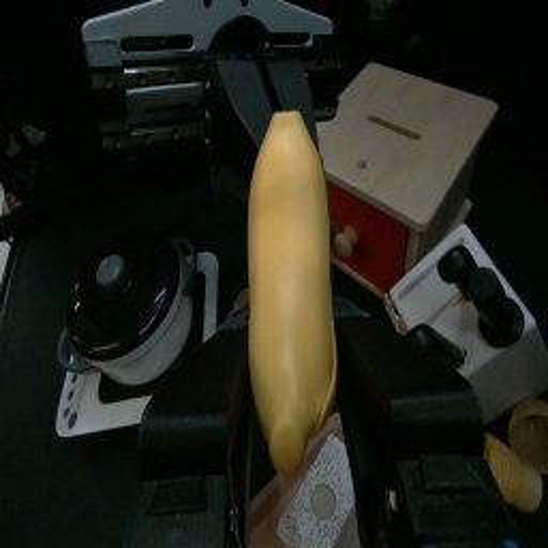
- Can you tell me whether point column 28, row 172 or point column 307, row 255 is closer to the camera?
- point column 307, row 255
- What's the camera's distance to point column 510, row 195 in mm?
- about 395 millimeters
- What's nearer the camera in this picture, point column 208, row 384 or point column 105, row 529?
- point column 208, row 384
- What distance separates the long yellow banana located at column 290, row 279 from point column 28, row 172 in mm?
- about 665 millimeters
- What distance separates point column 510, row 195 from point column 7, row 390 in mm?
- about 618 millimeters
